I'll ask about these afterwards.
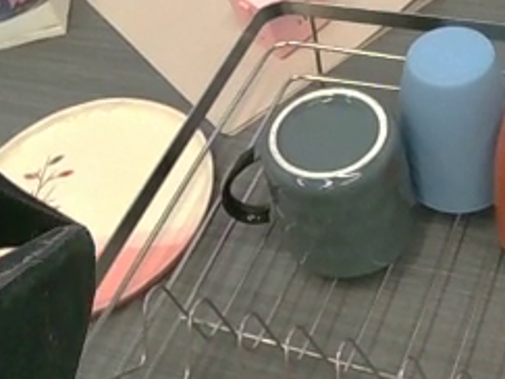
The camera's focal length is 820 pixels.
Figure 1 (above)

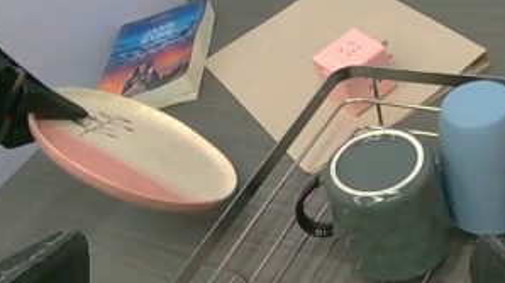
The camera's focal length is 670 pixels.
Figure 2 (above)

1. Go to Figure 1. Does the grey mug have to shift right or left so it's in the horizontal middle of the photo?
left
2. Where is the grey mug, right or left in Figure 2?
right
